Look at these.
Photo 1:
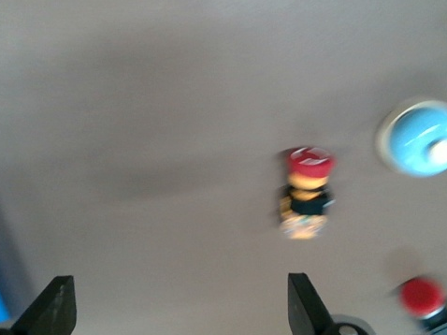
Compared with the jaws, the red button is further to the right in the image.
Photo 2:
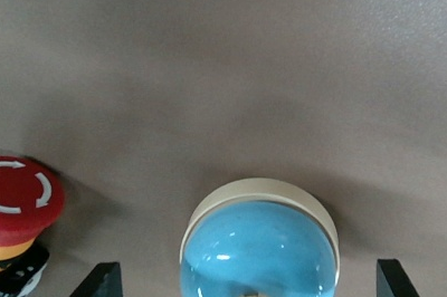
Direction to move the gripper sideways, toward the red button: left.
